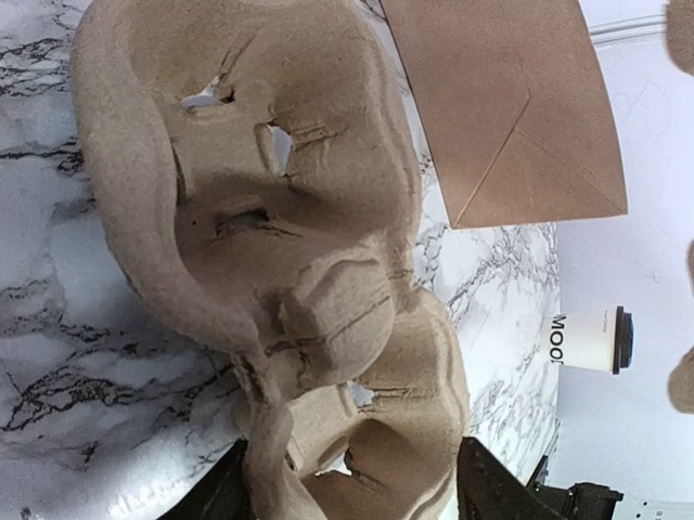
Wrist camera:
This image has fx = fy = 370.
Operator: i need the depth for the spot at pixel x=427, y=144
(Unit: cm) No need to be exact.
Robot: Looks like 23 centimeters.
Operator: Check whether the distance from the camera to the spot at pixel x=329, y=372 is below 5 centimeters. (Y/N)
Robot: N.
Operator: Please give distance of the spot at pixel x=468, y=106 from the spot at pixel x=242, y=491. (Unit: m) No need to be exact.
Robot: They're about 0.22 meters apart.
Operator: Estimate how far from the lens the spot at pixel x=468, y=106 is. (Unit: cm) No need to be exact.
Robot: The depth is 20 centimeters.
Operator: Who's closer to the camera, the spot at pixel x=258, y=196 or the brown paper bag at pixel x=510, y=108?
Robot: The spot at pixel x=258, y=196 is the nearer one.
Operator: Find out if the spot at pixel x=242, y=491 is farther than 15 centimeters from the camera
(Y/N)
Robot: N.
